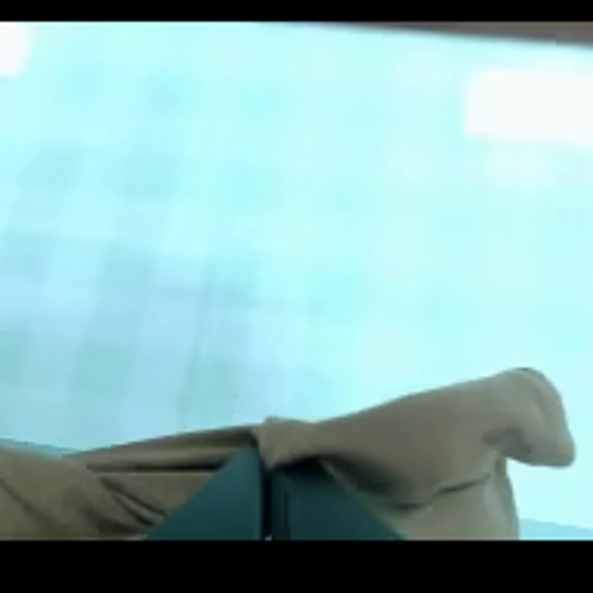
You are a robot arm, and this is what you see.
1. dist the surface at (7,245) to the surface at (118,189) in centimeters? Round it. Return JSON.
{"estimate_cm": 10}
2. dist the surface at (227,356) to the surface at (369,313) in centimeters? Round it. Return JSON.
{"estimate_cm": 11}
3. dist the surface at (20,257) to the surface at (350,403) in centimeters? Round it. Return JSON.
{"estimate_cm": 27}
4. Quick one: depth of the surface at (118,189) in centimeters? Round it. Return JSON.
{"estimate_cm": 55}
